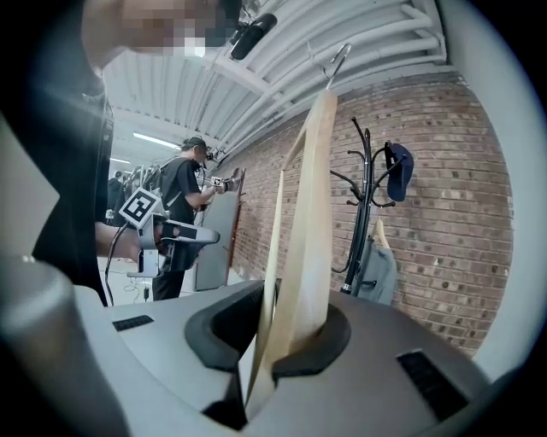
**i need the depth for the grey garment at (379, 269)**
0.358 m

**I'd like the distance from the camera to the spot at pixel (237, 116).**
1.904 m

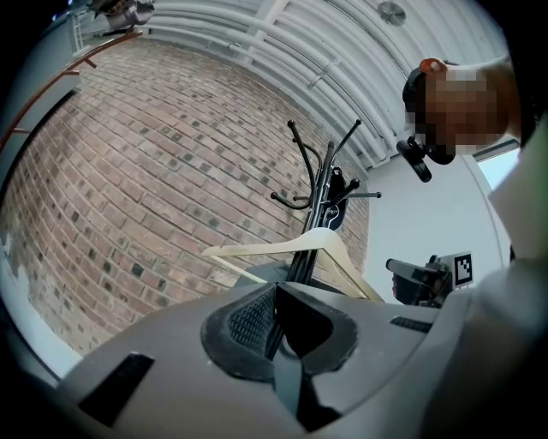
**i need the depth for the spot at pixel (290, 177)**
0.706 m

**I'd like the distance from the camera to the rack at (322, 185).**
0.377 m

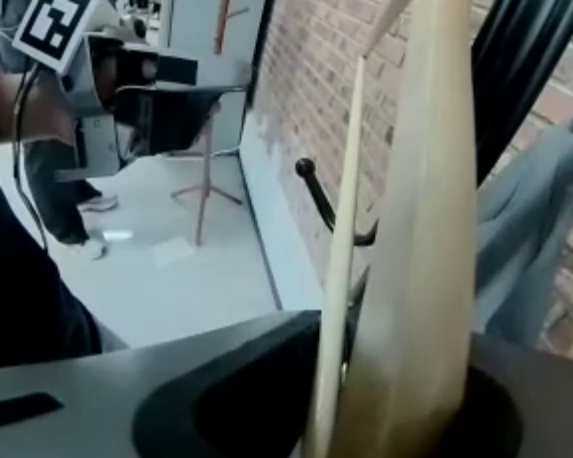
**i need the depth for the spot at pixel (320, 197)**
0.307 m

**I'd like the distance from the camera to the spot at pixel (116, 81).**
0.204 m

